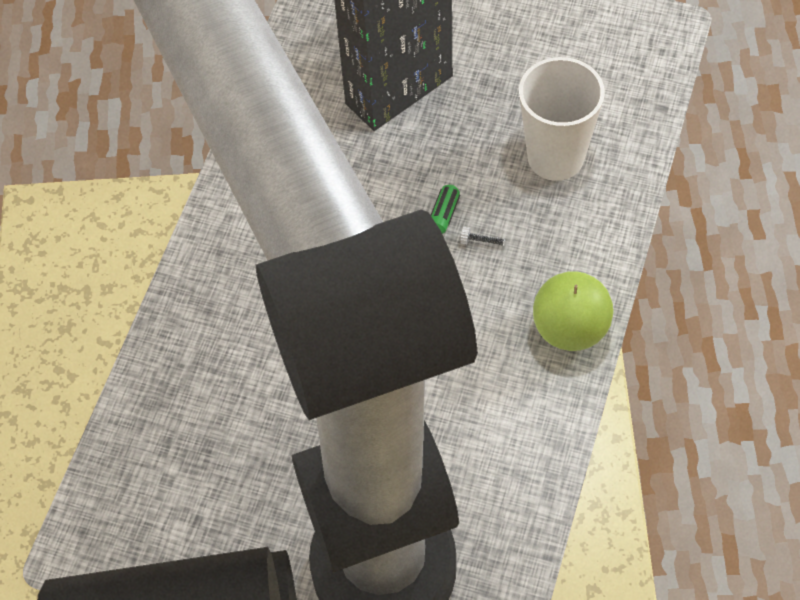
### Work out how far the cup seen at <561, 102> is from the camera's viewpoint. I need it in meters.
1.33

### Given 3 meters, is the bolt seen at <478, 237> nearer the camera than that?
yep

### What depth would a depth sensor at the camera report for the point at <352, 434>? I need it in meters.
0.87

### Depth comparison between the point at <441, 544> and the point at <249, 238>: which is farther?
point at <249, 238>

